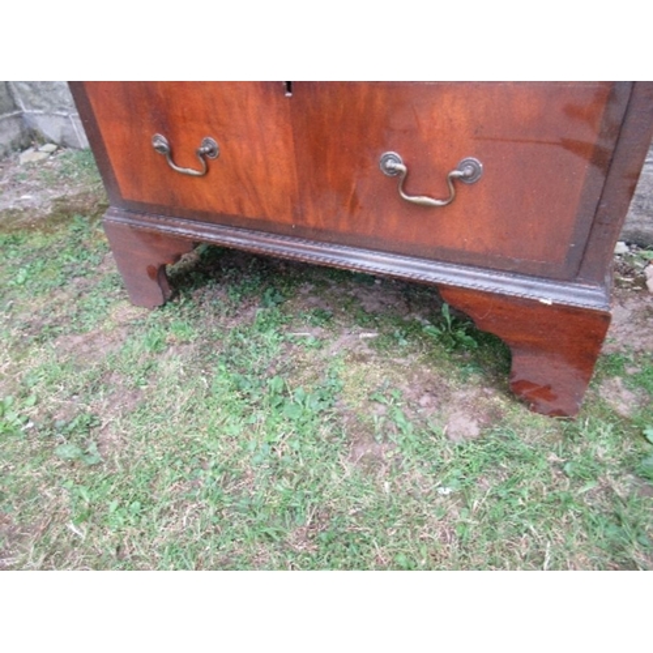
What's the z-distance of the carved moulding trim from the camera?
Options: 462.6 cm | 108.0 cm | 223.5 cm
108.0 cm
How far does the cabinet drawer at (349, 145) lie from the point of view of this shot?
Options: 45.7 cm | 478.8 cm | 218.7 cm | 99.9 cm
99.9 cm
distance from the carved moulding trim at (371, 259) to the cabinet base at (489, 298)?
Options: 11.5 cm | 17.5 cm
17.5 cm
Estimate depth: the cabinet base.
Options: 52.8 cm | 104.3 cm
104.3 cm
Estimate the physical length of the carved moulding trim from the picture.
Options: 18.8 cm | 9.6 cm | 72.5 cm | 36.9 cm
72.5 cm
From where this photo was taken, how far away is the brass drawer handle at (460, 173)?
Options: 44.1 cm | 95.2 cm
95.2 cm
